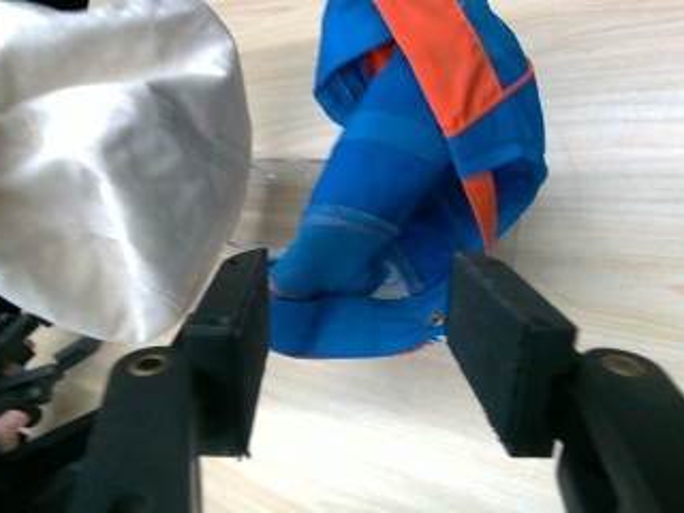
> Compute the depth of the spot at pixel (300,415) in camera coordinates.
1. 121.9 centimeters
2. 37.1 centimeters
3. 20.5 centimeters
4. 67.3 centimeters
2. 37.1 centimeters
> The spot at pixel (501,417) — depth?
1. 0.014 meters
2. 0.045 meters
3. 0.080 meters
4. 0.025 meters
3. 0.080 meters
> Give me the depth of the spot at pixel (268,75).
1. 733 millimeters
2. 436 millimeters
2. 436 millimeters
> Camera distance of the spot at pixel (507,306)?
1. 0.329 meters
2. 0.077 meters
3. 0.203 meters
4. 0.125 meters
2. 0.077 meters
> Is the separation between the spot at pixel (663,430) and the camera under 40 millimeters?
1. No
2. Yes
1. No
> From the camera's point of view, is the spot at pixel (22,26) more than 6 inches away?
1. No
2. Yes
2. Yes
